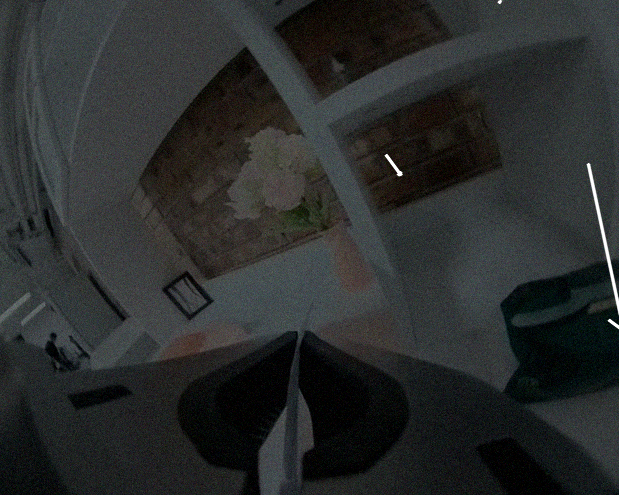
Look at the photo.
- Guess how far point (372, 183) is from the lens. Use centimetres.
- I'd say 40.2 cm.
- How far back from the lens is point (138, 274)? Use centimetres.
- I'd estimate 49.2 cm.
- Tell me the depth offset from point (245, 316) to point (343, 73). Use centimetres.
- Roughly -15.4 cm.
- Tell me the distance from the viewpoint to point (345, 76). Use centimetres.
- It's 30.2 cm away.
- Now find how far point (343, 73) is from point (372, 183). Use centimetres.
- Looks like 24.6 cm.
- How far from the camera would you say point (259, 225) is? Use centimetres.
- Roughly 53.3 cm.
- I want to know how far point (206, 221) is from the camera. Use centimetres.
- That's 57.3 cm.
